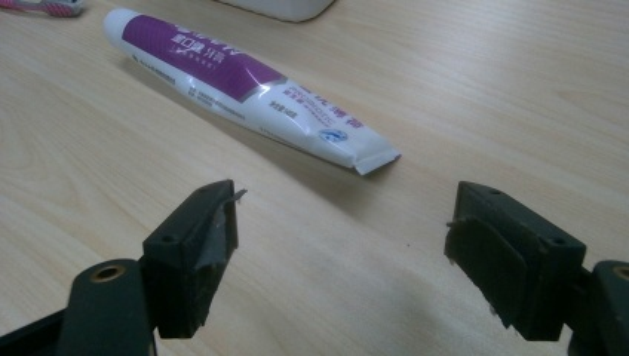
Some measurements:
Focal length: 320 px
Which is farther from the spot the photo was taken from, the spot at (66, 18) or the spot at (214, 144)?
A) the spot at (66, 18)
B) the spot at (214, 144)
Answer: A
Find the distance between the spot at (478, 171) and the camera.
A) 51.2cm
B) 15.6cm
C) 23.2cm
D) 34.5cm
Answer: B
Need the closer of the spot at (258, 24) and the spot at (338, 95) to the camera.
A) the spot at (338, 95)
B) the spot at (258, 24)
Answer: A
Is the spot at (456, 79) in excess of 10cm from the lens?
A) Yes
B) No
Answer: A
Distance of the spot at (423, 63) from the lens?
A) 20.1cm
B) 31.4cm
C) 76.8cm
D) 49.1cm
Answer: A
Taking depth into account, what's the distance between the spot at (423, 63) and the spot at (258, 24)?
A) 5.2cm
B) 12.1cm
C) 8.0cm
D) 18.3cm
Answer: B
